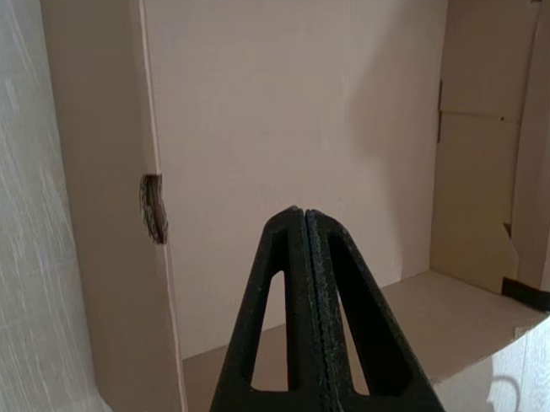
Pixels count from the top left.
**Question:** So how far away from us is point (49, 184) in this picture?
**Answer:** around 29.4 centimeters

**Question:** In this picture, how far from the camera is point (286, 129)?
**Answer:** around 34.6 centimeters

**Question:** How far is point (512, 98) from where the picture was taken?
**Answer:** around 37.2 centimeters

